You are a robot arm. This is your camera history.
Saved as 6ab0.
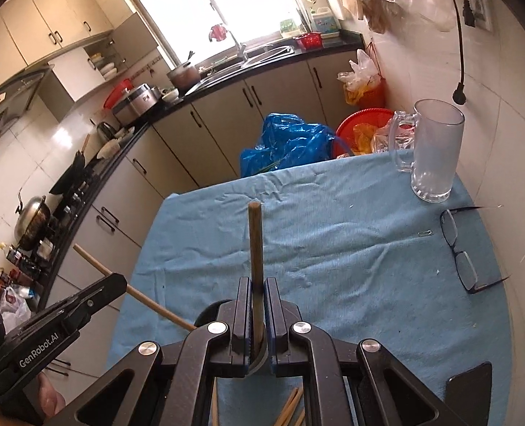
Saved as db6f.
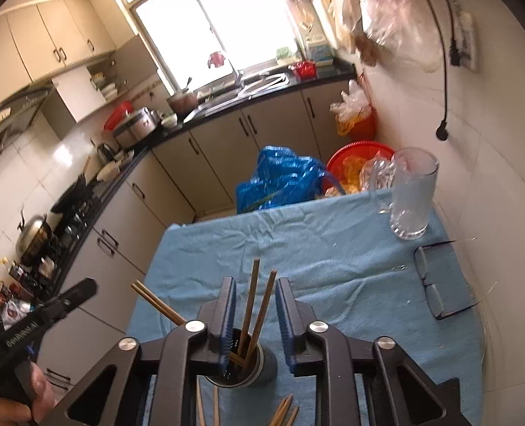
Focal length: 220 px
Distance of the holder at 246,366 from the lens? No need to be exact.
The holder at 246,366 lies at roughly 230mm from the camera.
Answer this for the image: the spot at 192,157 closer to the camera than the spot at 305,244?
Nope.
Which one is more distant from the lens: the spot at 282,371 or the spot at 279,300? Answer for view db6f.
Comparing the spot at 282,371 with the spot at 279,300, the object at greater depth is the spot at 282,371.
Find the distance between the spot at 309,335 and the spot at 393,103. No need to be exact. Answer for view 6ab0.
Between the spot at 309,335 and the spot at 393,103, the distance is 1089mm.
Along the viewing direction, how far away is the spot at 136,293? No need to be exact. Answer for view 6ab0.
The z-distance from the camera to the spot at 136,293 is 158mm.
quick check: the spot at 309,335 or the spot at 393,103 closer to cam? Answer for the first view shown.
Checking the spot at 309,335 against the spot at 393,103, the one with less depth is the spot at 309,335.
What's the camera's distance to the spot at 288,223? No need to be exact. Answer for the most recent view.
The spot at 288,223 appears at a camera distance of 486mm.
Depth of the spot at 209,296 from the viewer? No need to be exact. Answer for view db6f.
Looking through the camera, the spot at 209,296 is about 417mm away.
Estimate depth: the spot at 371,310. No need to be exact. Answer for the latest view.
In camera coordinates, the spot at 371,310 has a depth of 295mm.
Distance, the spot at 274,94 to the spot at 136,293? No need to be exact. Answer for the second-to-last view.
Going straight from the spot at 274,94 to the spot at 136,293 covers 1263mm.
